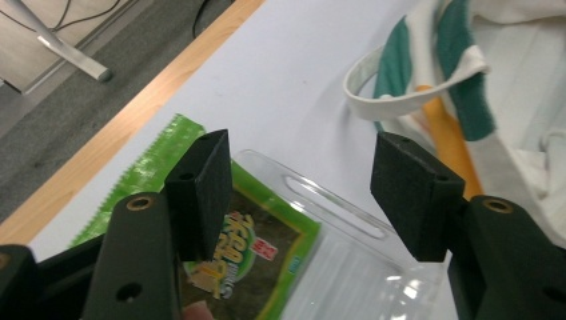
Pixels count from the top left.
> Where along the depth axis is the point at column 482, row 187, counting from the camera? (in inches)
7.9 inches
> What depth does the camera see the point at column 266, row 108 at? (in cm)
33.0 centimeters
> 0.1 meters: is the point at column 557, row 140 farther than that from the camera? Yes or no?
Yes
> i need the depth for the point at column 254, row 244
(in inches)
8.2 inches
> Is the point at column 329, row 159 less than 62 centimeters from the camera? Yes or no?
Yes
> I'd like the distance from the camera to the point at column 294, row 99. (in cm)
33.2 centimeters
